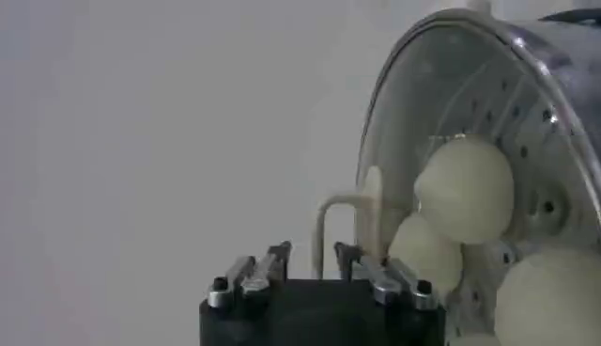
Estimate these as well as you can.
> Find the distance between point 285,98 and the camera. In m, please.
0.509 m
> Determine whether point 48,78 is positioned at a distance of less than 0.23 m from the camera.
No
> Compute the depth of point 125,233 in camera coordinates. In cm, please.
51.5 cm
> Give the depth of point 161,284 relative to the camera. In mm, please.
521 mm
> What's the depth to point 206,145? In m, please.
0.510 m
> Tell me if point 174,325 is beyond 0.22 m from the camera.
Yes
